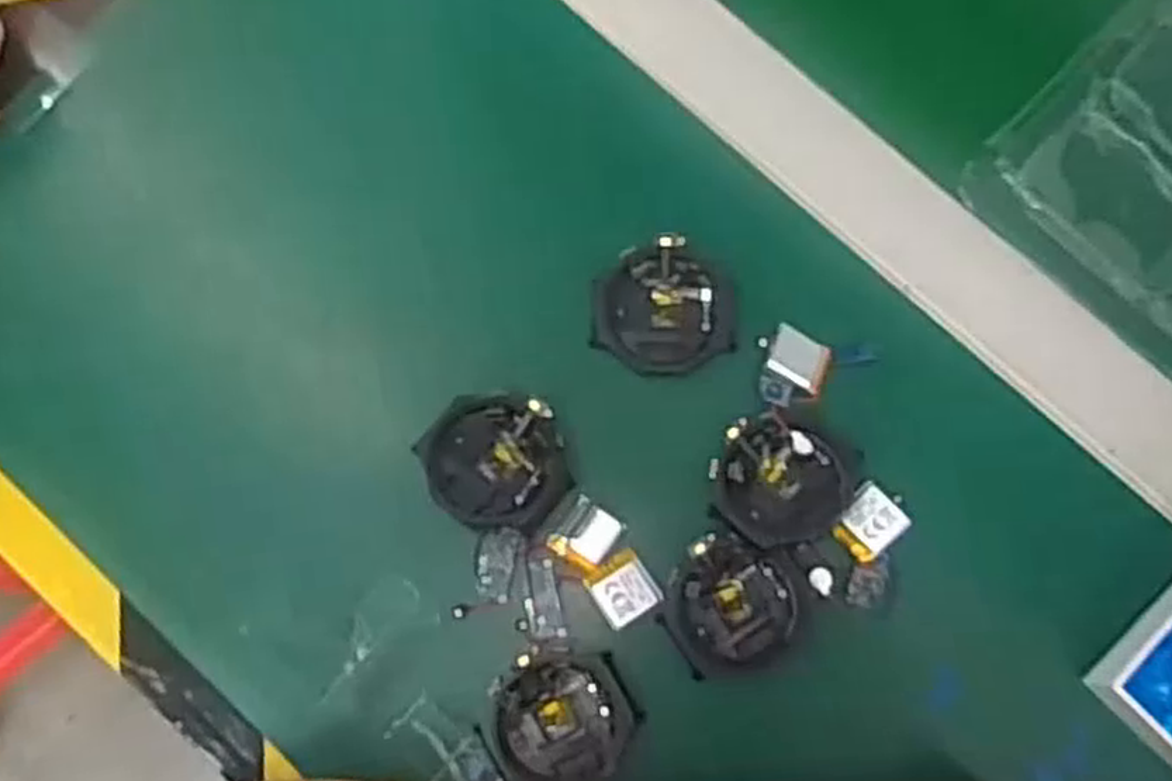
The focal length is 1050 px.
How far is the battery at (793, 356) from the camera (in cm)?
38.8
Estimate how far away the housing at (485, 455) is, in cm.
38.7
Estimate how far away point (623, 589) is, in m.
0.38
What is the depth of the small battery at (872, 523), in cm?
38.1
